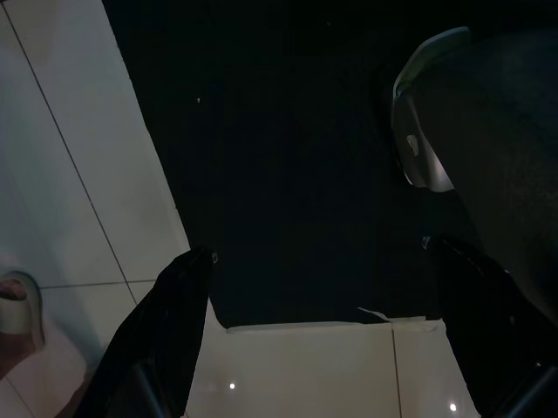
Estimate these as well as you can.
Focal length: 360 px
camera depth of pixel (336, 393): 83 cm.
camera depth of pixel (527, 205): 10 cm.
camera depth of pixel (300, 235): 66 cm.
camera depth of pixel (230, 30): 54 cm.
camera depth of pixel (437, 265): 10 cm.
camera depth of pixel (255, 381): 85 cm.
